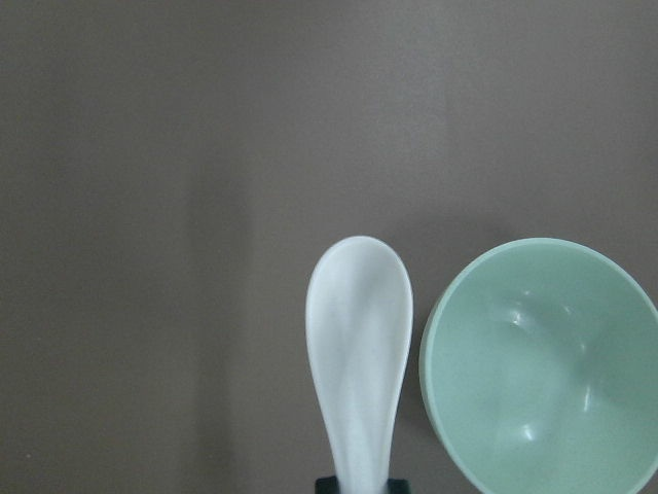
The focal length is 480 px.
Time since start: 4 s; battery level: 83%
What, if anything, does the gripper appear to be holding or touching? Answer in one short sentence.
The gripper appears to be holding a white spoon by its handle end.
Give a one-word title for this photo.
Tableware
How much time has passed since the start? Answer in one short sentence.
4 seconds have passed since the start.
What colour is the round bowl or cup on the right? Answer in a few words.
Pale mint green.
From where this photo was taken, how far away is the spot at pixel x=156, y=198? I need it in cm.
28
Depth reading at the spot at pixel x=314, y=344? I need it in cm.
17
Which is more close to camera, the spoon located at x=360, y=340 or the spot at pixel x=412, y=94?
spoon located at x=360, y=340
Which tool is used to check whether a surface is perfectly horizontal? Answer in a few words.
A spirit level.
